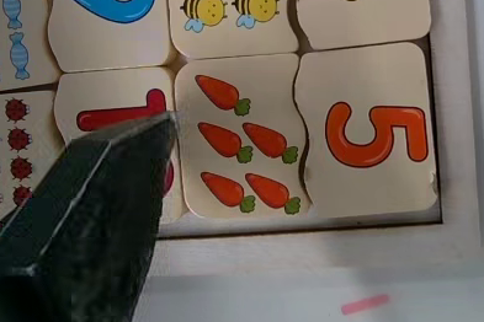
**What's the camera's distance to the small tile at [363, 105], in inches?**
approx. 4.2 inches

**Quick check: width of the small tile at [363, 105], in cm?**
approx. 2.7 centimeters

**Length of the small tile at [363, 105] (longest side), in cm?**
approx. 3.7 centimeters

